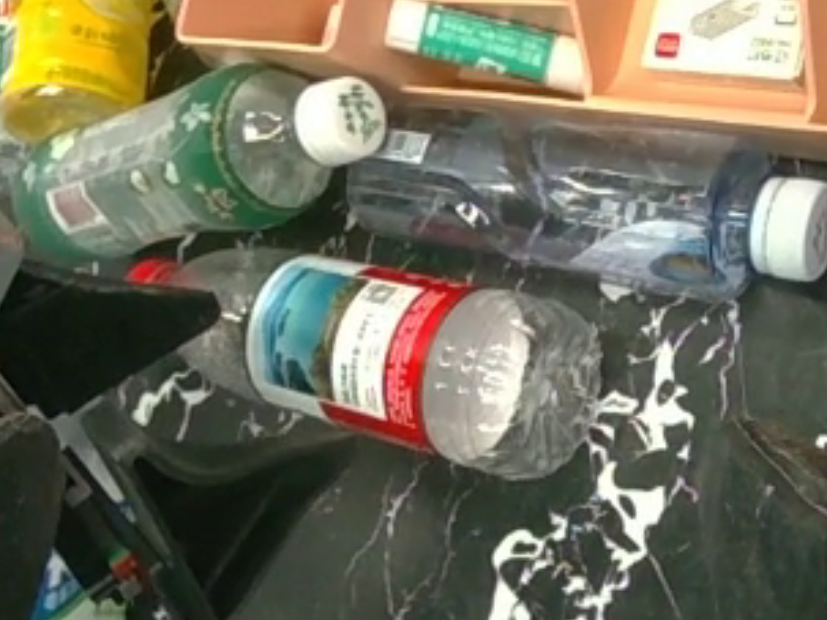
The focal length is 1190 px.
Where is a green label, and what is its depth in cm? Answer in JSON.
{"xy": [476, 42], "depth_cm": 42.7}
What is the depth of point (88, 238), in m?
0.539
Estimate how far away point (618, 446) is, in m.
0.431
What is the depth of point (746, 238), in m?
0.374
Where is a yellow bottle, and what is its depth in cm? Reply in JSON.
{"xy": [75, 83], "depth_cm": 54.9}
